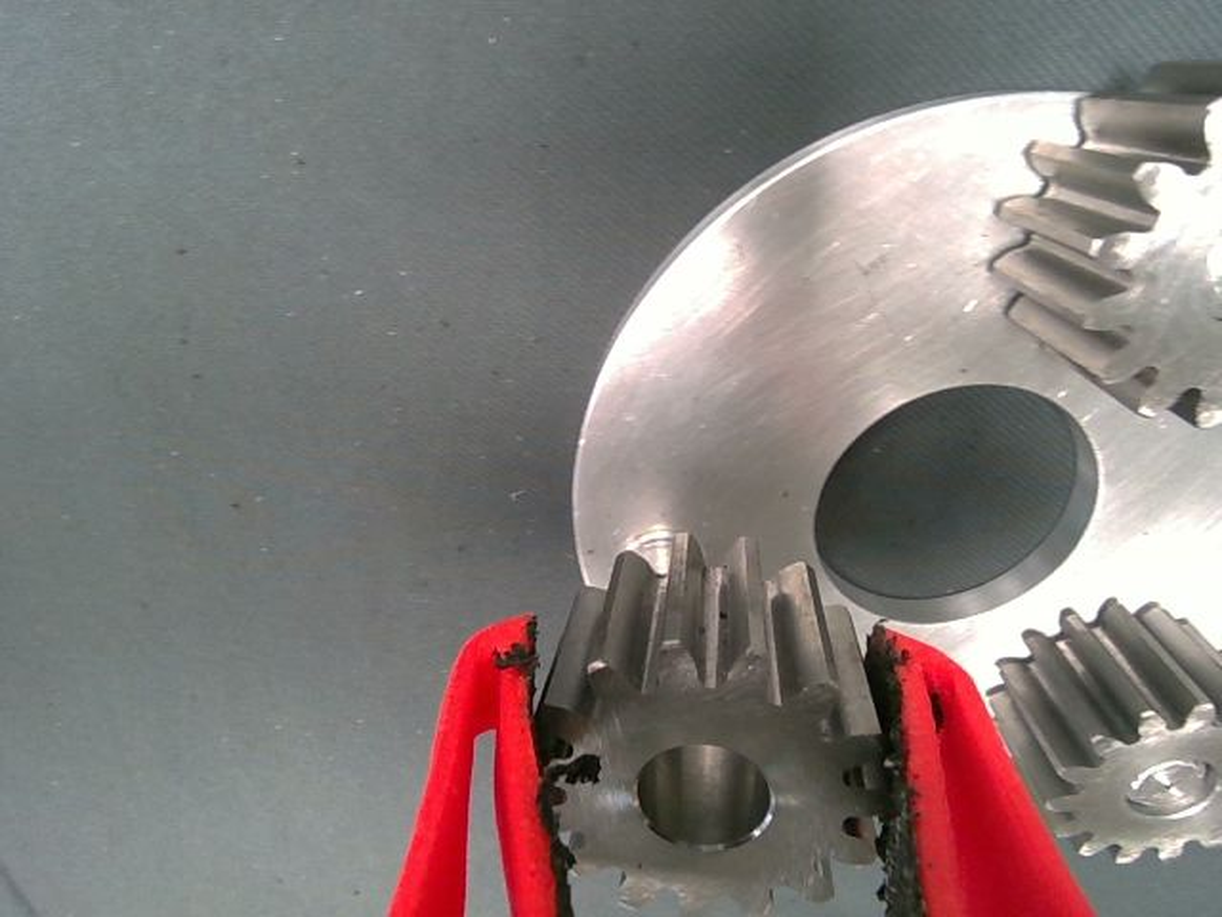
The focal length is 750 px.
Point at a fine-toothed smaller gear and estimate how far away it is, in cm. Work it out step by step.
Location: (1114, 276)
Opposite edges: (1108, 96), (1108, 390)
Size in the image = 390 - 96 = 294 px
Actual size ≈ 4.0 cm
Distance = focal length * actual size / size in the image = 750 * 4.0 / 294 = 10.2 cm
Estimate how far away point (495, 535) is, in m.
0.146
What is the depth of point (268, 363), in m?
0.130
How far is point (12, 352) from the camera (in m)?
0.130
